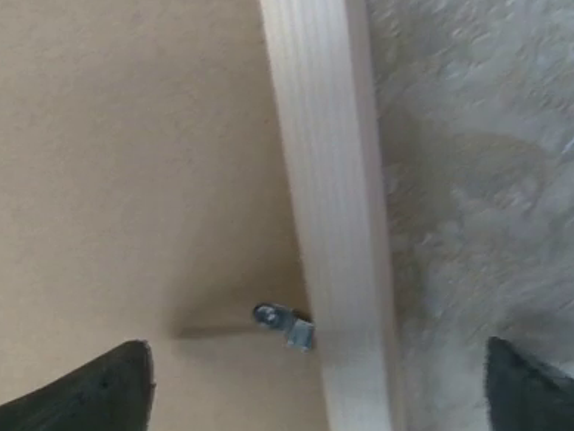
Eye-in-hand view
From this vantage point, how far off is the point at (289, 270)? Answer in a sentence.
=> From the lens, the point at (289, 270) is about 149 mm away.
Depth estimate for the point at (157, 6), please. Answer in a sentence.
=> The picture puts the point at (157, 6) at a depth of 131 mm.
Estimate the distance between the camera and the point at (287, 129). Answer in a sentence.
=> In camera coordinates, the point at (287, 129) has a depth of 129 mm.
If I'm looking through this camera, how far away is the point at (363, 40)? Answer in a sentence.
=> From the look of it, the point at (363, 40) is 123 mm from the camera.
